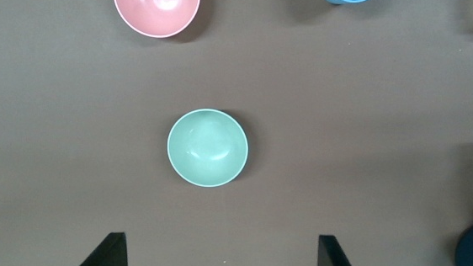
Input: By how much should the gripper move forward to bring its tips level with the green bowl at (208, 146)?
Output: about 43.4 centimeters
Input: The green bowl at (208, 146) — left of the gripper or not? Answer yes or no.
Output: yes
